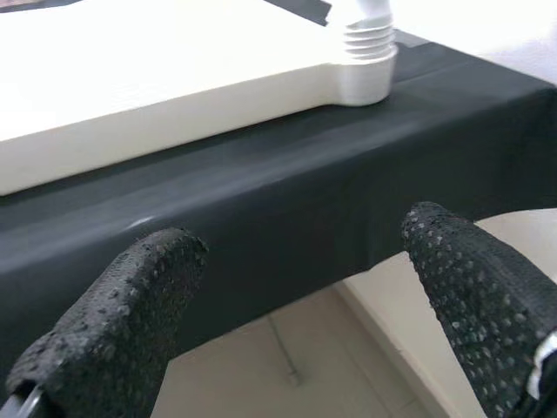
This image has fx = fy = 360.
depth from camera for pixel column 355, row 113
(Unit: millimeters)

251 mm

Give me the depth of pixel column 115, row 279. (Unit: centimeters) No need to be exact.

7 cm

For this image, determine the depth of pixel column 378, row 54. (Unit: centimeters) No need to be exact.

24 cm

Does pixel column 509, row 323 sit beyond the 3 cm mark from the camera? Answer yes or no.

yes

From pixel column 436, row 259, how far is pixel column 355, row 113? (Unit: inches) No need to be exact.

7 in

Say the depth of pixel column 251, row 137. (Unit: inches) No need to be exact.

9 in

